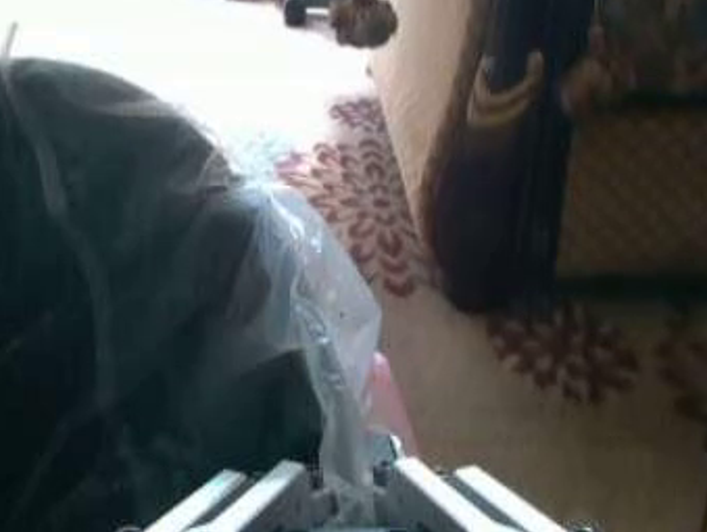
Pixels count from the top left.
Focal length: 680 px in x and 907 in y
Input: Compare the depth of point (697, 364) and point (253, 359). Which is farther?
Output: Looks like point (697, 364).
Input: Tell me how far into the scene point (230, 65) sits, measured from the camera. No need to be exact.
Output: Maybe 207 cm.
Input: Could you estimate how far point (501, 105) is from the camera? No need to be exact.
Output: About 98 cm from the camera.
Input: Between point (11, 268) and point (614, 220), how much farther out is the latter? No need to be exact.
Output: Just about 85 cm.
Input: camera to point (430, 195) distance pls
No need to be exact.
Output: Somewhere near 106 cm.
